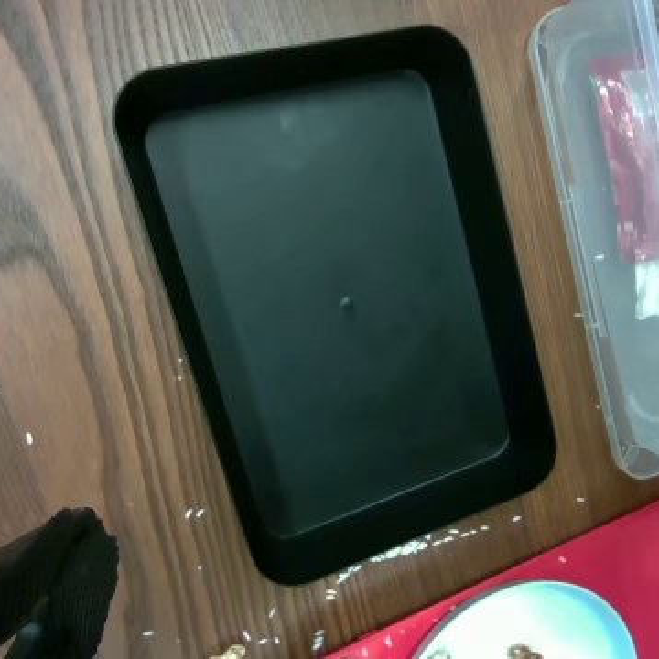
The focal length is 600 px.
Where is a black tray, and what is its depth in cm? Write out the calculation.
Position in the image: (306, 149)
Edges: (278, 50), (426, 529)
Size in pixels = sqrt((426 - 278)**2 + (529 - 50)**2) = 501 px
Physical size ~ 28.6 cm
Depth = focal length * physical size / size in pixels = 600 * 28.6 / 501 = 34.3 cm
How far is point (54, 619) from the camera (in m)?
0.08
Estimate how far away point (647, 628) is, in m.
0.44
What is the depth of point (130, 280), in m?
0.32
